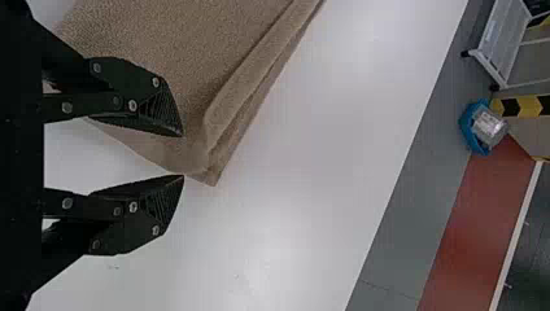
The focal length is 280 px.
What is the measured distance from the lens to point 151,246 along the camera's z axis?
0.804 feet

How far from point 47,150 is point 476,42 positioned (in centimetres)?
224.4

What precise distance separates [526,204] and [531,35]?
1297 millimetres

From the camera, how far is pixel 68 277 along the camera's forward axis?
8.64 inches

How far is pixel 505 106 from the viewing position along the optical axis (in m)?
1.816

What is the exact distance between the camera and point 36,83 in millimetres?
102

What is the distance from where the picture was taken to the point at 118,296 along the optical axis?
9.29 inches

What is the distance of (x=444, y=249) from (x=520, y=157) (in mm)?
1060

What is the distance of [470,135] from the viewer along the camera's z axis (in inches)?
68.85

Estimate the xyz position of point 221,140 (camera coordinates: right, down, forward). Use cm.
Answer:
(-5.4, -1.3, 26.0)

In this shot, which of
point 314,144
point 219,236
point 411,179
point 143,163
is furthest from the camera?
point 411,179

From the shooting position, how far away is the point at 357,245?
35.2 cm

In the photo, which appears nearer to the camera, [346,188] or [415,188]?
[346,188]

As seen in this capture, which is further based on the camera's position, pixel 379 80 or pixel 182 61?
pixel 379 80

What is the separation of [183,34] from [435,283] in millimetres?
2113

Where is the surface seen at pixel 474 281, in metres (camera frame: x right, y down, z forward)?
(1.398, 0.917, 2.001)

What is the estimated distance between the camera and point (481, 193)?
1.958 metres

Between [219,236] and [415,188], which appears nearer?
[219,236]

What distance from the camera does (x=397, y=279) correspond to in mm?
1625

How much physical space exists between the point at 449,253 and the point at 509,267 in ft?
2.722

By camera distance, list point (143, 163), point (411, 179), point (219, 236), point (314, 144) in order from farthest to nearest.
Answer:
point (411, 179)
point (314, 144)
point (219, 236)
point (143, 163)

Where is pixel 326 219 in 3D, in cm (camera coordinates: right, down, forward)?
(5.5, 7.6, 32.7)

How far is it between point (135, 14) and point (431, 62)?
14.48 inches
